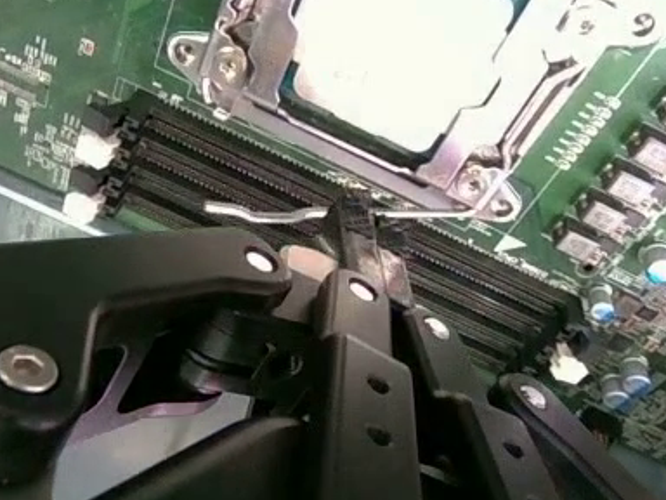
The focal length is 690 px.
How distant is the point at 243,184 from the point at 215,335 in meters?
0.10

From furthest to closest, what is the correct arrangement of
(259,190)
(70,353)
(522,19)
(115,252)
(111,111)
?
(259,190) > (111,111) > (522,19) > (115,252) > (70,353)

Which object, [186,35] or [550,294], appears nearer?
[186,35]

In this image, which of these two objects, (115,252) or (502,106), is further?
(502,106)

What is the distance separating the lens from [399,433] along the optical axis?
84mm

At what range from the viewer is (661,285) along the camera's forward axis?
0.654 ft

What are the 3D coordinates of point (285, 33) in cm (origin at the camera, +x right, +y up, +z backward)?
(-1.1, 5.1, -16.6)

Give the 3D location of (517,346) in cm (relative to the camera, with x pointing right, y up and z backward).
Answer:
(5.7, -3.0, -21.6)

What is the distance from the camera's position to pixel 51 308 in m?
0.08

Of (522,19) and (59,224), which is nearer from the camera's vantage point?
(522,19)

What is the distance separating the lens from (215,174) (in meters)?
0.20

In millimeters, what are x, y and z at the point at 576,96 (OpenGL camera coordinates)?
(59, 37, -172)

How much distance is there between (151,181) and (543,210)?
0.365 feet

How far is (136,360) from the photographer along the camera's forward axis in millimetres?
96

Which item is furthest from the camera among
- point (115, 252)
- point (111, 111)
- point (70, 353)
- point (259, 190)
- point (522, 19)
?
point (259, 190)

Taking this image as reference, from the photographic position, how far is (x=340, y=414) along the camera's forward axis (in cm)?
8.1

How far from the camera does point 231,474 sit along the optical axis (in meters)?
0.07

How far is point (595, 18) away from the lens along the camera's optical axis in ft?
0.51

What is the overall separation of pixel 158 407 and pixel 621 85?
5.17 inches

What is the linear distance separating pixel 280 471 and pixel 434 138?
11.5cm

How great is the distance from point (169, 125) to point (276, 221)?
0.04 meters

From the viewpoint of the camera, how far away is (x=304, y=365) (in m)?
0.11
